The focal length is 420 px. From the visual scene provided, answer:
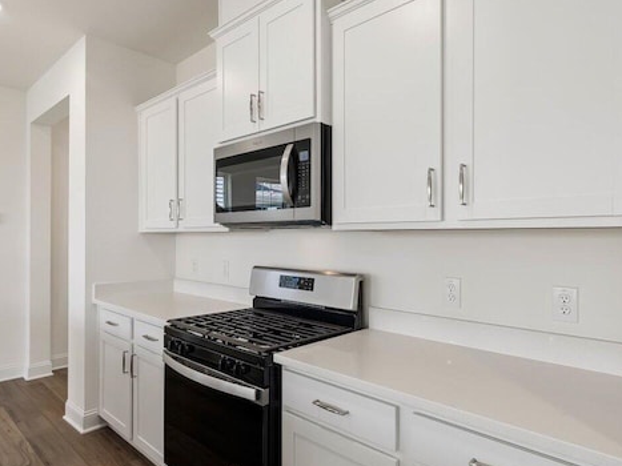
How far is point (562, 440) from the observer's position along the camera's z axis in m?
0.94

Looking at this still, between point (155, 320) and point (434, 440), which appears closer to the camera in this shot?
point (434, 440)

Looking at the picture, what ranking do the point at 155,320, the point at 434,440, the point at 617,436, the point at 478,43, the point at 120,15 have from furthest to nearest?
the point at 120,15 > the point at 155,320 > the point at 478,43 > the point at 434,440 > the point at 617,436

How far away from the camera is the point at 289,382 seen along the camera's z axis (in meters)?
1.53

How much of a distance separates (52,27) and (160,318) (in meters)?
2.13

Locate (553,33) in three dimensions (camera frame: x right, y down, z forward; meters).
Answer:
(0.69, -0.57, 1.24)

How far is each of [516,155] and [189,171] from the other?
6.37 feet

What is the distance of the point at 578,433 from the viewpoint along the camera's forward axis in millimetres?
973

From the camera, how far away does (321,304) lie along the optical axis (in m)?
2.06

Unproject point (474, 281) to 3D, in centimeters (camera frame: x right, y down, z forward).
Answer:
(63, 19, 167)

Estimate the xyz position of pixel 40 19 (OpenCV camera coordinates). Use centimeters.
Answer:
(-175, -138, 267)

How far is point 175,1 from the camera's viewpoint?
252 cm

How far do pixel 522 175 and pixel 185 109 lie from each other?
2.07 metres

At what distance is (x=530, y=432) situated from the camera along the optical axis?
977mm

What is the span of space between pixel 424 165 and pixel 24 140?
4082mm

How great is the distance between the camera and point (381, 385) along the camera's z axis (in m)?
1.25

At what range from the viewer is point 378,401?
127 cm

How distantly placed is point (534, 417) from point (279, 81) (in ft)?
5.24

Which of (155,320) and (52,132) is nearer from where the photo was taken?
(155,320)

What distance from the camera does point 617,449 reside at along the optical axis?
91 cm

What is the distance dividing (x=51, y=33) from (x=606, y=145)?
3302mm

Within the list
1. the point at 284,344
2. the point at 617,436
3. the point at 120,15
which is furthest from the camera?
the point at 120,15

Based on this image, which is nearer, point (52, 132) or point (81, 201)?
point (81, 201)
